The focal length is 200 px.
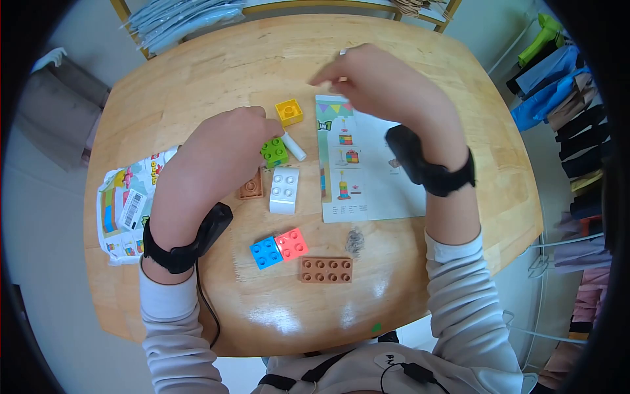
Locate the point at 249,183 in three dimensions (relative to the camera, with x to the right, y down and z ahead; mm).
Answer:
(-81, -27, 257)

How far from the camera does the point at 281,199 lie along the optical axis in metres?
0.244

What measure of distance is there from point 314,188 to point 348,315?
0.175 m

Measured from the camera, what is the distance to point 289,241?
23.3cm

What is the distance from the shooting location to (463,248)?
0.175 metres

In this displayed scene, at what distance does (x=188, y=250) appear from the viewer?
14.9cm

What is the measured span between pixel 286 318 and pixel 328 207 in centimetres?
15.8

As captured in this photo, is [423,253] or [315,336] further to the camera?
[423,253]

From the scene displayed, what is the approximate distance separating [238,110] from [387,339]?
0.438 metres

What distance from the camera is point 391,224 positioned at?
10.35 inches

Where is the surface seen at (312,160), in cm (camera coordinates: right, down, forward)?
(0.2, -6.0, 27.5)

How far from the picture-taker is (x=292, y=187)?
0.246 meters

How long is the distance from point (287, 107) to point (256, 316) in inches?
11.49

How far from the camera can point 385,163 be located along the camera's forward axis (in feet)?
0.902

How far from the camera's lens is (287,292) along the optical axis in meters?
0.239

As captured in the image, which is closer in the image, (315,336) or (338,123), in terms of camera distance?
(315,336)

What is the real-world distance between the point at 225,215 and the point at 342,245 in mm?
148

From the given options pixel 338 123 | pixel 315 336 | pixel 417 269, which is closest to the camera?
pixel 315 336

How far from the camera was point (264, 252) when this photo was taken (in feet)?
0.750

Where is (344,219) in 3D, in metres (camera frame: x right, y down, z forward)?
(0.044, 0.020, 0.260)

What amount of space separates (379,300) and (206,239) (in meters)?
0.226

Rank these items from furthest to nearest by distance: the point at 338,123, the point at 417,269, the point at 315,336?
the point at 338,123
the point at 417,269
the point at 315,336
